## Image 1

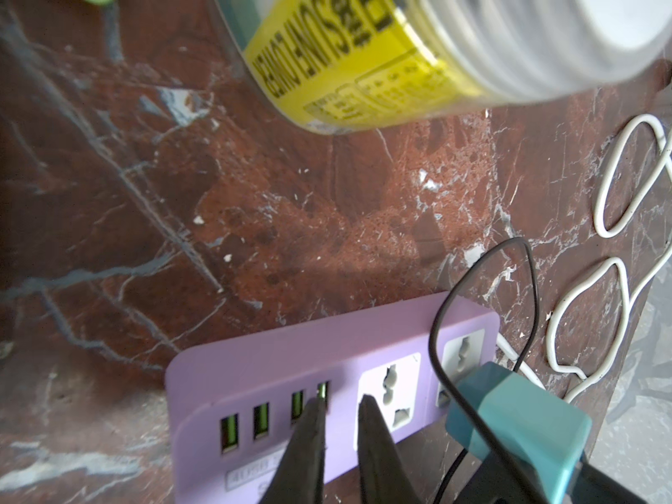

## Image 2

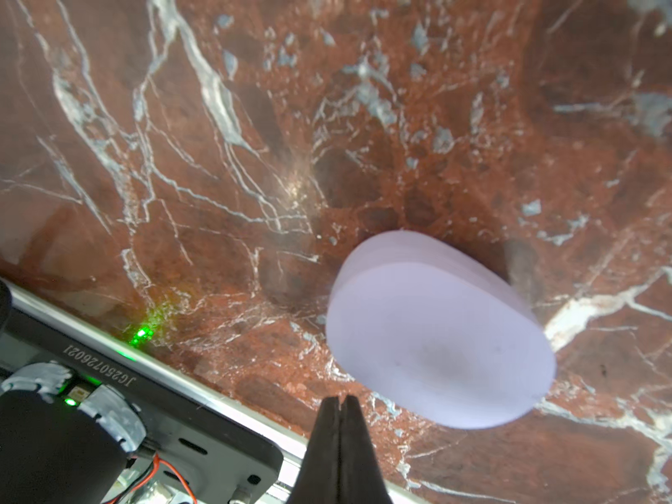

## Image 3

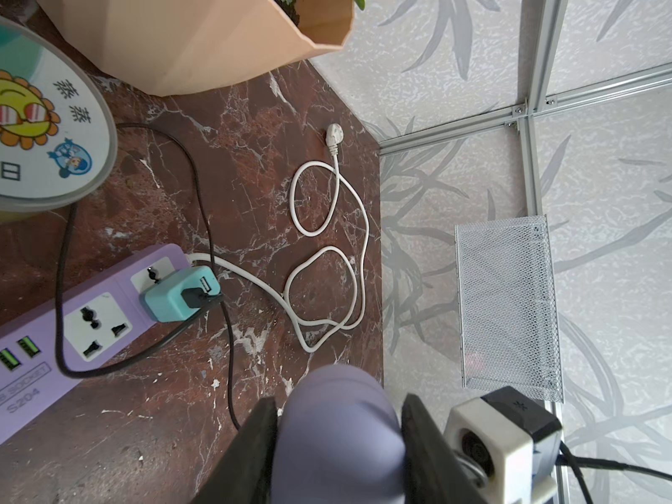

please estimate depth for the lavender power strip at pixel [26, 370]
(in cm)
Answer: ~17 cm
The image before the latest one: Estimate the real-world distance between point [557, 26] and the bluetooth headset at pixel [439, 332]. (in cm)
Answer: ~7 cm
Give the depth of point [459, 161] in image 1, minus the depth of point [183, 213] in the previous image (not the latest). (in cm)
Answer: 6 cm
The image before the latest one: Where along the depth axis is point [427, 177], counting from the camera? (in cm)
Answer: ~8 cm
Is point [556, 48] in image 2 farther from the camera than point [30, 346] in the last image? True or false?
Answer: False
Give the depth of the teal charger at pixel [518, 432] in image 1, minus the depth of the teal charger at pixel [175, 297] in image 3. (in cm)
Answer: -10 cm
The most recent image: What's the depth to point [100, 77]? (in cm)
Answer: ~24 cm
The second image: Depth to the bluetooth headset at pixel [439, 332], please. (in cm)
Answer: ~7 cm
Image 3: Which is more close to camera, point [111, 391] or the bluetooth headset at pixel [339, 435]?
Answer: The bluetooth headset at pixel [339, 435]
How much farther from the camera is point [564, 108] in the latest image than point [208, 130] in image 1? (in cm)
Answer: 56 cm
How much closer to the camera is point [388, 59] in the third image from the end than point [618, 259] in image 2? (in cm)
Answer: 3 cm
